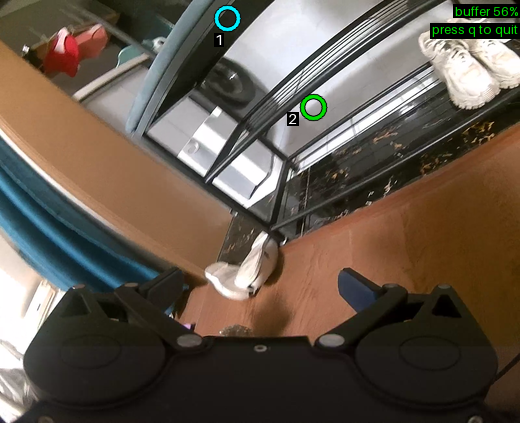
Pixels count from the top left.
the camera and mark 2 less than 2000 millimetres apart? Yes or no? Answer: Yes.
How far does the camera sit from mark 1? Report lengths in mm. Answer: 320
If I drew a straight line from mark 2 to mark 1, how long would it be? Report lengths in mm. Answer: 841
